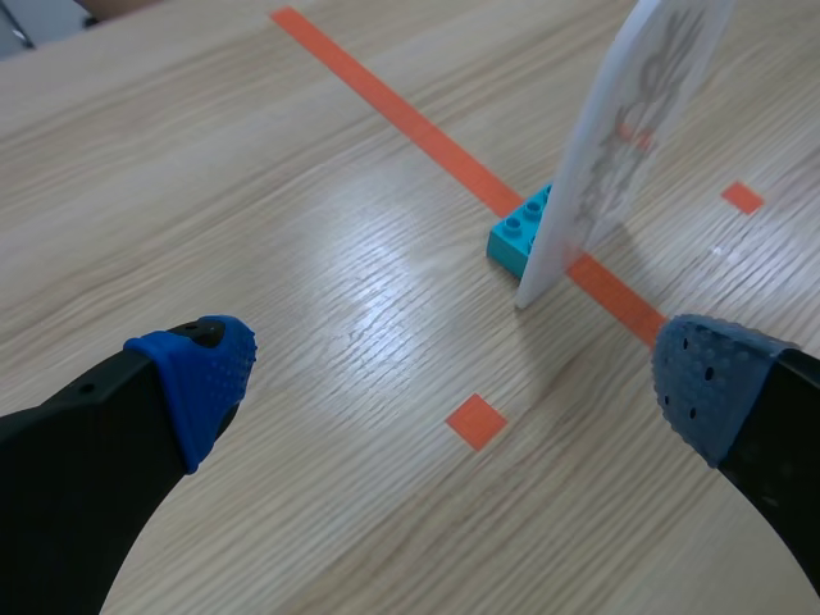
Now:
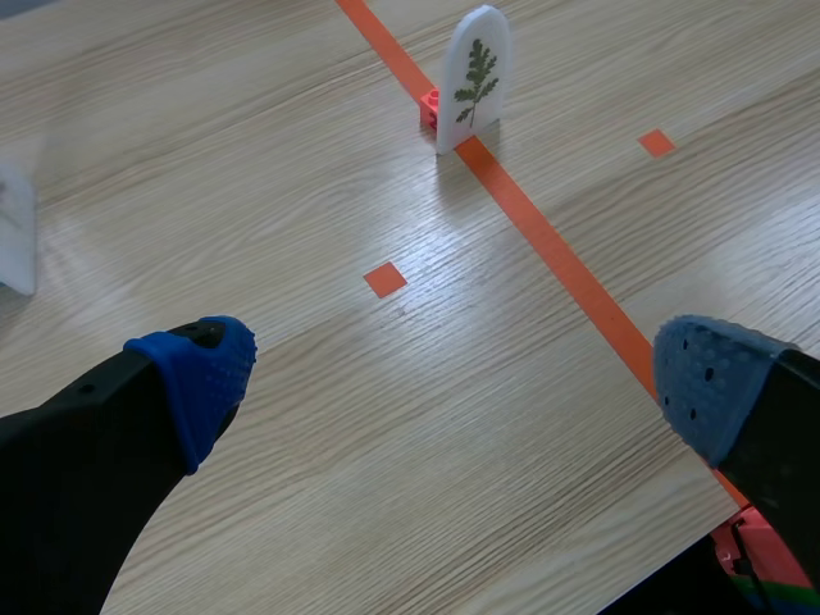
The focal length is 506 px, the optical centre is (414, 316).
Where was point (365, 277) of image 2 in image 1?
[448, 421]
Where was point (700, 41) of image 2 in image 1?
[751, 77]
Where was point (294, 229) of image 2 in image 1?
[332, 364]
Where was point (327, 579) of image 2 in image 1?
out of view
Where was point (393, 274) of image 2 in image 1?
[486, 412]
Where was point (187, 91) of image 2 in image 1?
[146, 185]
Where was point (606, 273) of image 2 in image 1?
hidden
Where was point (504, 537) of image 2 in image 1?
out of view
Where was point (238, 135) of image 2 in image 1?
[227, 237]
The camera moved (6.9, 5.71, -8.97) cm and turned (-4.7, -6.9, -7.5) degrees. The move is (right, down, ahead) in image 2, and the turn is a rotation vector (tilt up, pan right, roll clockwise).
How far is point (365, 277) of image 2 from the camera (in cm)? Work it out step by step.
In image 1: (448, 421)
Lens distortion: small
With the camera's turn undone = (448, 421) rotated by (4.7, 6.9, 7.5) degrees = (498, 387)
Parallax in x = 498 - 365 = 133 px
Pixels from centre = 498 - 414 = 84 px
Depth = (focal length * move right - pixels from centre * move ahead) / parallax = (506 * 6.9 - 84 * (-8.97)) / 133 = (3491.4 - (-753.48)) / 133 = 4244.88 / 133 = 31.9 cm
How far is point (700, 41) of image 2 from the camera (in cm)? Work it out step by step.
In image 1: (751, 77)
Lens distortion: small
With the camera's turn undone = (751, 77) rotated by (4.7, 6.9, 7.5) degrees = (902, 54)
Parallax in x = 902 - 700 = 202 px
Pixels from centre = 902 - 414 = 488 px
Depth = (focal length * move right - pixels from centre * move ahead) / parallax = (506 * 6.9 - 488 * (-8.97)) / 202 = (3491.4 - (-4377.36)) / 202 = 7868.76 / 202 = 39.0 cm
